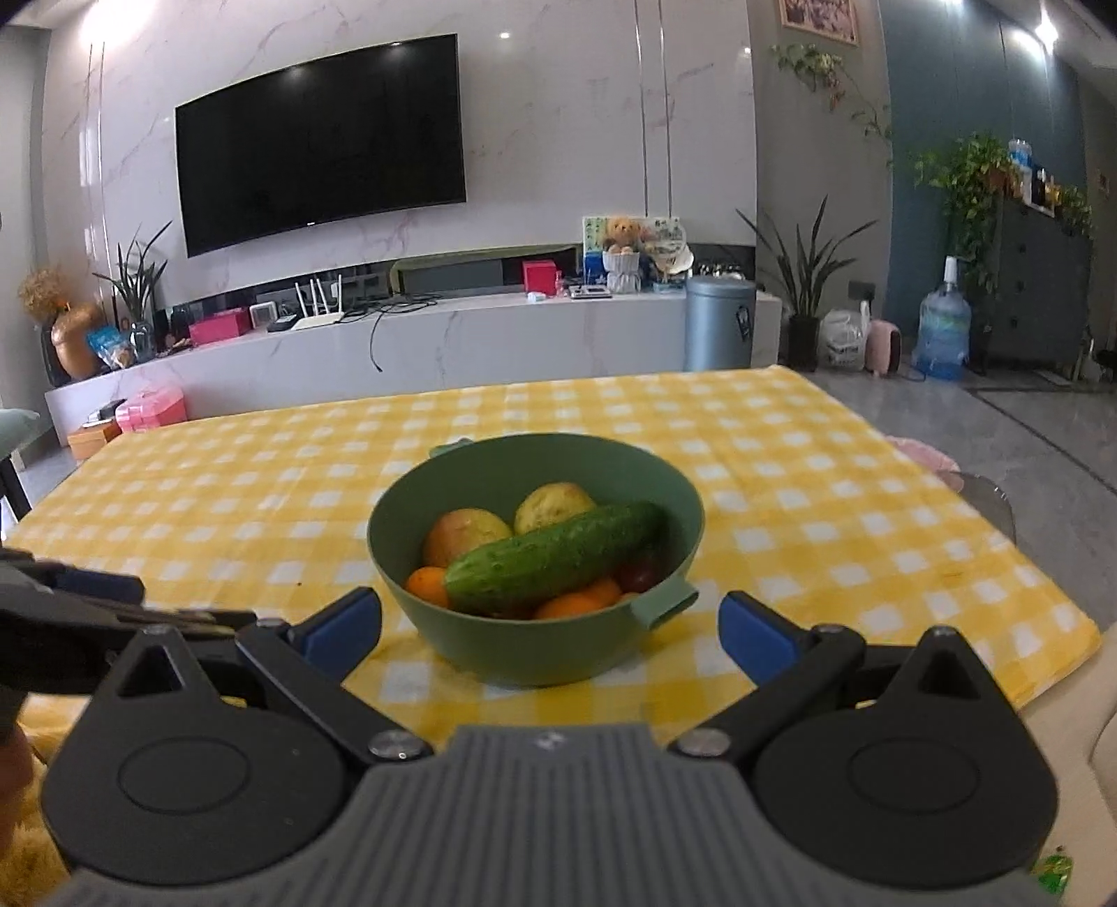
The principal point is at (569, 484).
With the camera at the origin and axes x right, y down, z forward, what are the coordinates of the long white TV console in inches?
(-18.8, -16.9, 70.6)
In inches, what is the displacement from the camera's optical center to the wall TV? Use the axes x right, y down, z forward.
(-34.2, -48.0, 59.4)
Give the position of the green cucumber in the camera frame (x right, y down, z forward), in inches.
(0.0, 1.7, 10.3)
